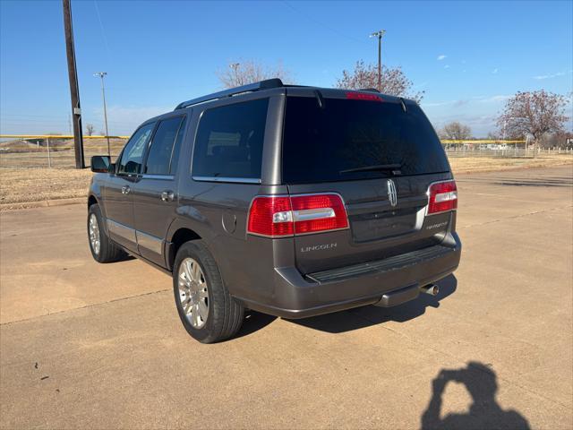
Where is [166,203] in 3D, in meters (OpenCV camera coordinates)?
(-1.04, -0.10, 3.90)

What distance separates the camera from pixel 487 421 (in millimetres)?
2602

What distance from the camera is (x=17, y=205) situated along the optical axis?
10.6 meters

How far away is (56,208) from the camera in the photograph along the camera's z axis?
10.9 meters

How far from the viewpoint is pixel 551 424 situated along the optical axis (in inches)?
102

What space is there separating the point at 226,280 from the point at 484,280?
3.38m

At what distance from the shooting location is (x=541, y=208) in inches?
412

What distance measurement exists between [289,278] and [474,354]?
169cm

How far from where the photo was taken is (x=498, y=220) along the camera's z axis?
8.86 m

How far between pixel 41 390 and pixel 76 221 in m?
6.69

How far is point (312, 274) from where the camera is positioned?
114 inches

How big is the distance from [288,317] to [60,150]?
169 feet

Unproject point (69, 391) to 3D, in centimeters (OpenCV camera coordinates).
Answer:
(-143, 116, 294)

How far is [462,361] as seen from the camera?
130 inches

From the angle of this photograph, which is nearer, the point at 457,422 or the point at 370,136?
the point at 457,422

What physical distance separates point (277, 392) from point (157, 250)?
189 cm

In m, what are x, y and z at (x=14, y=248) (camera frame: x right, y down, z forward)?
(-4.06, 0.50, 6.68)

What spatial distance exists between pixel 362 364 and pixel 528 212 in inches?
322

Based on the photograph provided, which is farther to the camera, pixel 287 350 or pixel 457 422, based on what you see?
pixel 287 350

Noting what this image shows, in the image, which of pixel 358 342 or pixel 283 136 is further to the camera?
pixel 358 342

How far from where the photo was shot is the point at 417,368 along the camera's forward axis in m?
3.19
